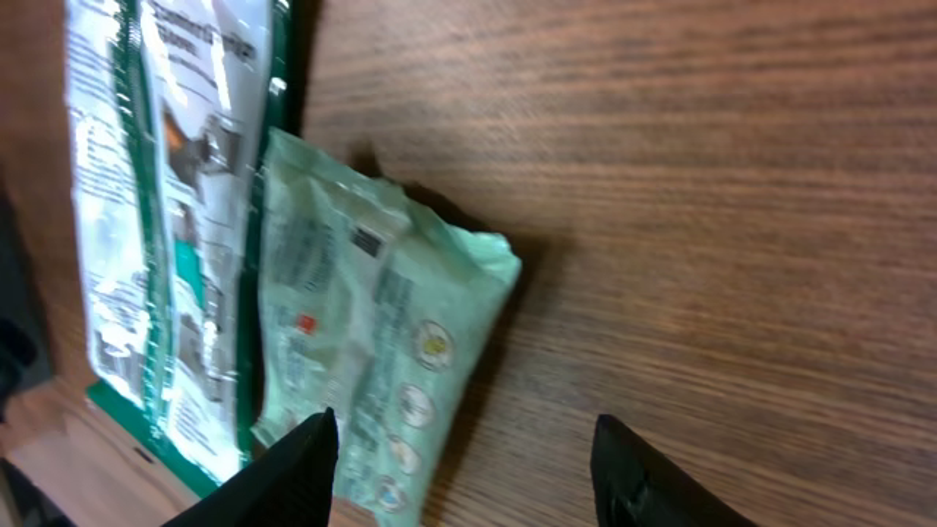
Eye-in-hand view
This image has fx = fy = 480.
The horizontal and vertical correction to target the pale green pouch is 0.8 inches left and 0.6 inches up.
The approach depth from the fingertips to the pale green pouch is about 1.5 inches.
